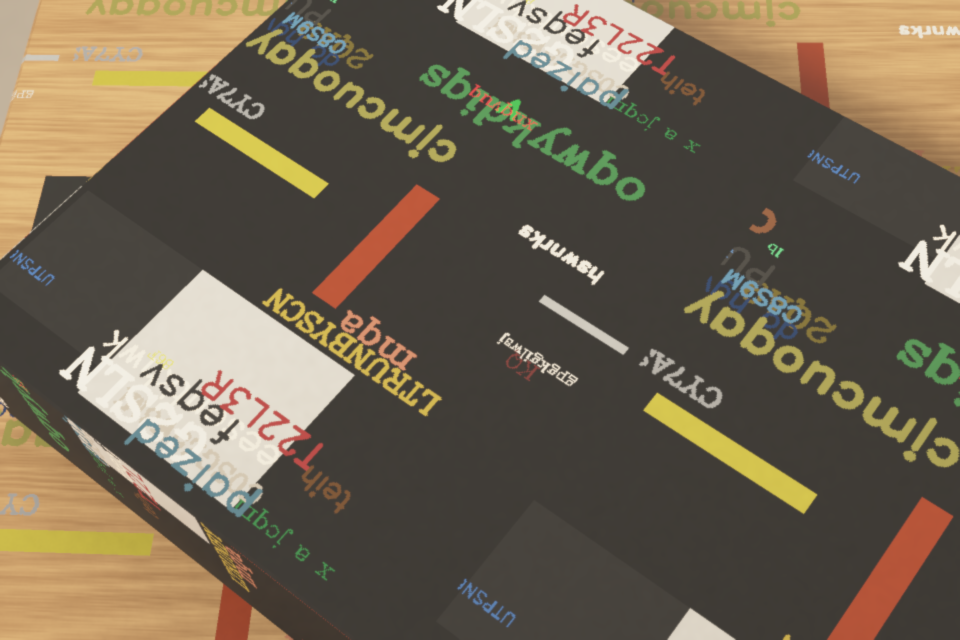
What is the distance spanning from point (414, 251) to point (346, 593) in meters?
0.09

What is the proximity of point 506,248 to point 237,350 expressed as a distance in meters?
0.07

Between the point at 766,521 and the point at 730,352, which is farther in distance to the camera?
the point at 730,352

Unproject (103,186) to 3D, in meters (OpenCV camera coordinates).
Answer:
(-0.103, -0.036, 0.375)

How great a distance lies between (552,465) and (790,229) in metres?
0.09

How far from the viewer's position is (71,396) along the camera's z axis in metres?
0.34

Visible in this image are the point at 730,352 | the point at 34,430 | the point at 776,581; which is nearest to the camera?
the point at 776,581

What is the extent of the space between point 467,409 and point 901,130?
19.6 centimetres

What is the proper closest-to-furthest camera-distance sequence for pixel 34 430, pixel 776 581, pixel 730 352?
pixel 776 581, pixel 730 352, pixel 34 430

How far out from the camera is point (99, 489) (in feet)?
1.28

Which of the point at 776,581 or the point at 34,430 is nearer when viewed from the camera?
the point at 776,581

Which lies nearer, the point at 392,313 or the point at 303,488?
the point at 303,488

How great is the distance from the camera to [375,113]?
0.38 m

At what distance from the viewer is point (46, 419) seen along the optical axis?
1.198 ft

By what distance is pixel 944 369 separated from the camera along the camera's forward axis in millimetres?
335

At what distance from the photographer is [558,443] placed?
33.0cm

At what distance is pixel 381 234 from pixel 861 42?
199 millimetres

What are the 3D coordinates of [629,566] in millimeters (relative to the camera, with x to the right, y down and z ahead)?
(34, 56, 313)

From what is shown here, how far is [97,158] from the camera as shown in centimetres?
45.3

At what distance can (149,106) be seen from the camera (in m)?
0.46

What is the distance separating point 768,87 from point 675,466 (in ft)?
0.39

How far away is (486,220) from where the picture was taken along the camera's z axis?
0.36 m

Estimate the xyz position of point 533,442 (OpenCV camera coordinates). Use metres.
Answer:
(0.013, 0.029, 0.330)
